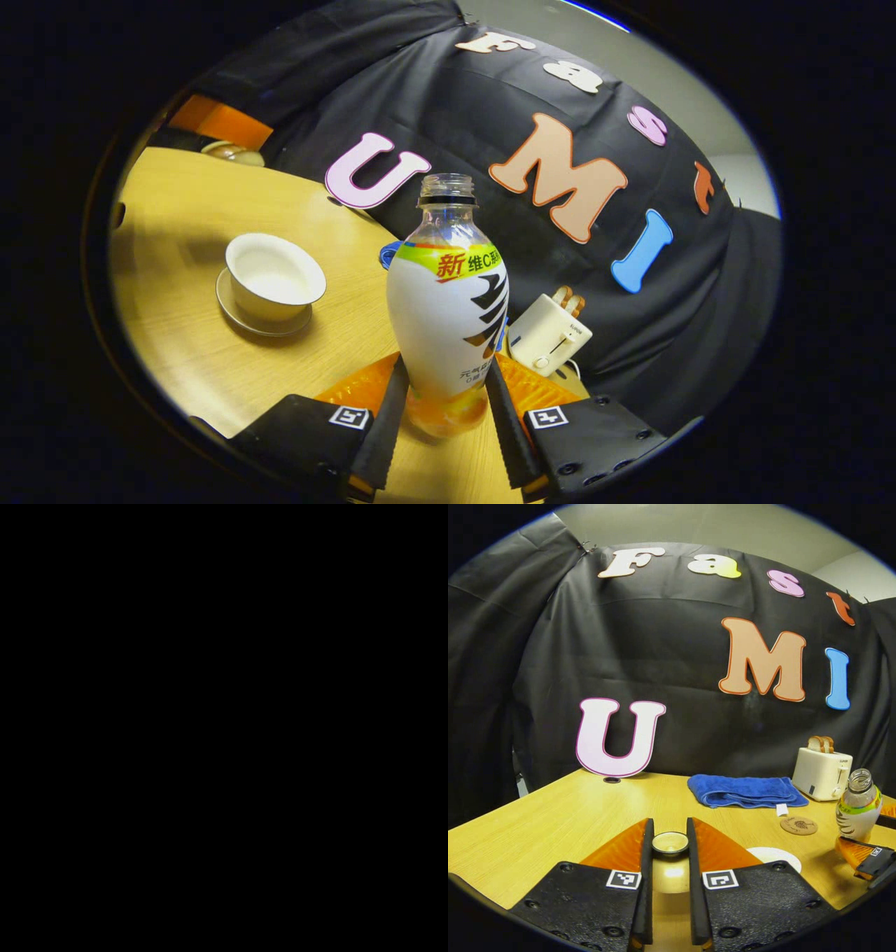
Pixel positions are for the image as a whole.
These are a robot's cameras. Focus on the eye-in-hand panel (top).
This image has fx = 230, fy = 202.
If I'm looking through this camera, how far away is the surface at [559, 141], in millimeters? 560 mm
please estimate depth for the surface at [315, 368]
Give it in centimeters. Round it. 14 cm
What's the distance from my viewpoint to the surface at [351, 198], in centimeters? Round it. 66 cm
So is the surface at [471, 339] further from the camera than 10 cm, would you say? No
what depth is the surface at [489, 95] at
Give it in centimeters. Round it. 57 cm
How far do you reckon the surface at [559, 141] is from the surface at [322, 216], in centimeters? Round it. 75 cm
